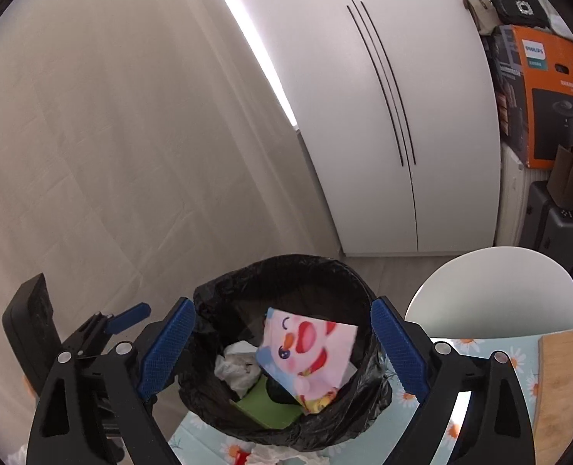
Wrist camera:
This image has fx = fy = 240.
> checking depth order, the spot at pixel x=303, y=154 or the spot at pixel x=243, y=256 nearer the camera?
The spot at pixel x=243, y=256
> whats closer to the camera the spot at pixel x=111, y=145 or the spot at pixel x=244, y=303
The spot at pixel x=244, y=303
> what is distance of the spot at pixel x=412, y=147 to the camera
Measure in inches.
36.9 inches
